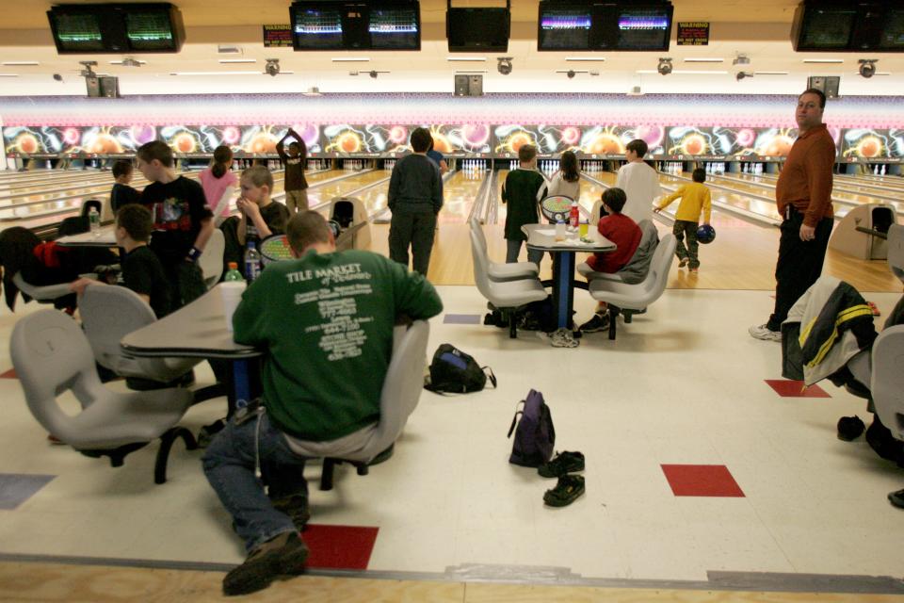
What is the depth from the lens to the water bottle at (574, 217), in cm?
486.3
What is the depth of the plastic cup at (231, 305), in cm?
264.6
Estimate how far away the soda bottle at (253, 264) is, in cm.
314.5
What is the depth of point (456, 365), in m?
3.61
